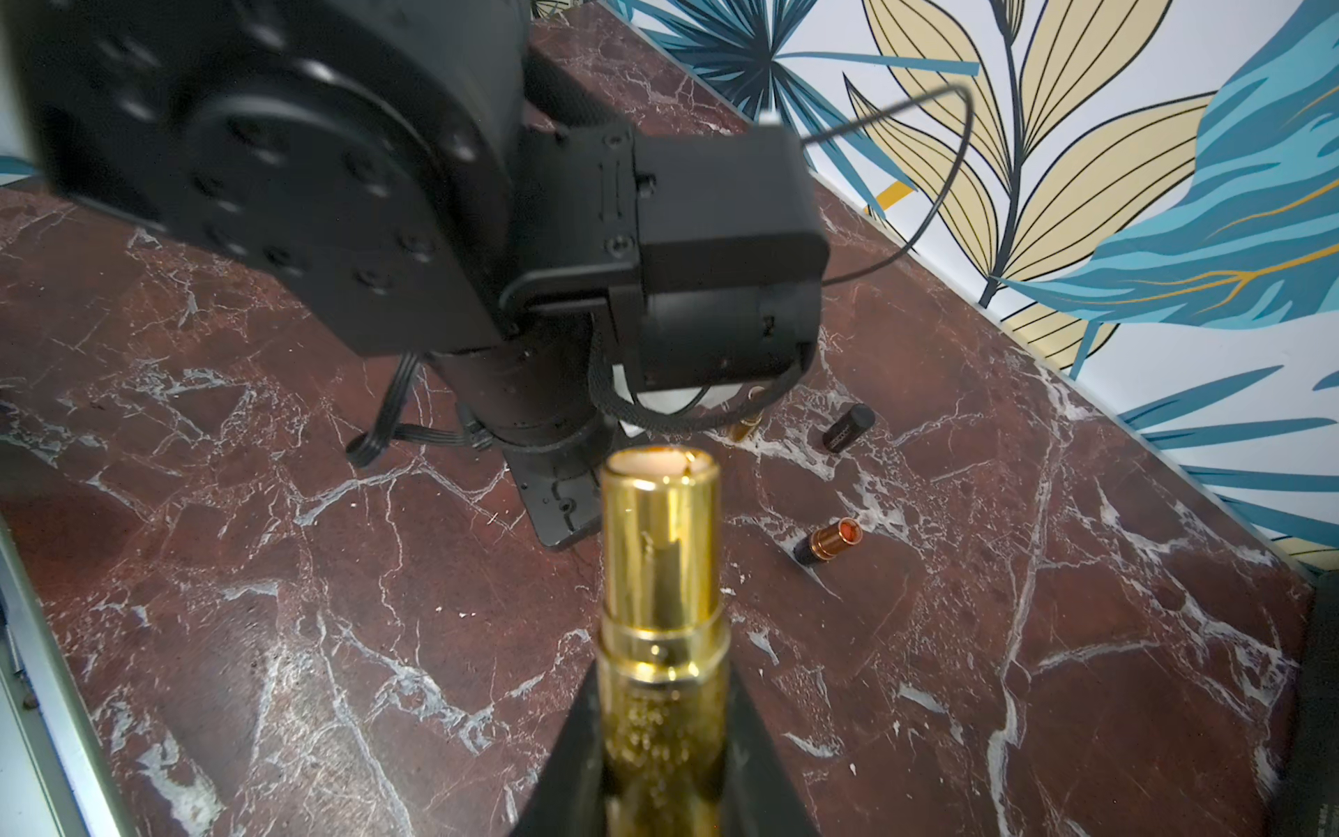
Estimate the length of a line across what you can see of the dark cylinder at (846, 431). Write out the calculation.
True size ≈ 4.7 cm
Opposite edges: (827, 449), (870, 409)
Size in the image = √((870 − 827)² + (449 − 409)²) = 59 px
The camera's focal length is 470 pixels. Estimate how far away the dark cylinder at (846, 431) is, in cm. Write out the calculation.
Depth = focal length × true size / size in the image = 470 × 4.7 / 59 = 37.4 cm
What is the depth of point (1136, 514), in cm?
41.4
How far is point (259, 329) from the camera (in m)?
0.364
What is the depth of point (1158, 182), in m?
0.381
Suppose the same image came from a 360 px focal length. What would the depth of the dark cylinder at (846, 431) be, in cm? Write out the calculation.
Depth = focal length × true size / size in the image = 360 × 4.7 / 59 = 28.7 cm
